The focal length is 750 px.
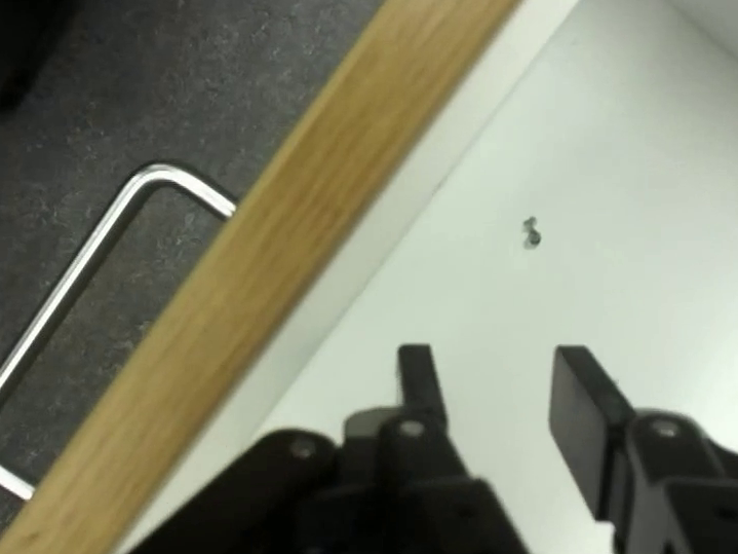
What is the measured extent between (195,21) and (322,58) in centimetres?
16.4

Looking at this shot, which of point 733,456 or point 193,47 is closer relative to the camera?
point 733,456

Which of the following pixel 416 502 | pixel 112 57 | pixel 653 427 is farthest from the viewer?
pixel 112 57

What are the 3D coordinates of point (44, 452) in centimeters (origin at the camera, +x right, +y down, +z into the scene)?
(-43.8, 23.7, 100.0)

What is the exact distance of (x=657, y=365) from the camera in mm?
271

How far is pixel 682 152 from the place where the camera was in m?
0.26

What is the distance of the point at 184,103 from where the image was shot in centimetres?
95.6

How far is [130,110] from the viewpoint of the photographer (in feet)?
3.12

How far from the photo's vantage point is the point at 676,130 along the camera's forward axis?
25.8 cm

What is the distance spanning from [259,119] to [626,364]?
76.9cm

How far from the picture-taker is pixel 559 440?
16.6cm

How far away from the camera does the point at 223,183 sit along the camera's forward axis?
97.3cm

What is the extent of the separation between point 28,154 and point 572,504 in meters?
0.87

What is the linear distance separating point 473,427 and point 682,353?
0.258 feet

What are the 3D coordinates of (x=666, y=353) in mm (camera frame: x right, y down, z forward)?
(106, 27, 271)

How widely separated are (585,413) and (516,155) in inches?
4.96

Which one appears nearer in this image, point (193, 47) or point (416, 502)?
point (416, 502)

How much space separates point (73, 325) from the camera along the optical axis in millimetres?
980

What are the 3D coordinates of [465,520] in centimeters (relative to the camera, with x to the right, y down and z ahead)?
(1.2, 3.1, 9.5)

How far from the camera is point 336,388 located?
0.26m

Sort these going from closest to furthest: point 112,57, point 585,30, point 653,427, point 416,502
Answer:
1. point 416,502
2. point 653,427
3. point 585,30
4. point 112,57

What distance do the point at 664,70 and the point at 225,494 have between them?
215 millimetres

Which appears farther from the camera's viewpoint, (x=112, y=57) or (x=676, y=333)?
(x=112, y=57)
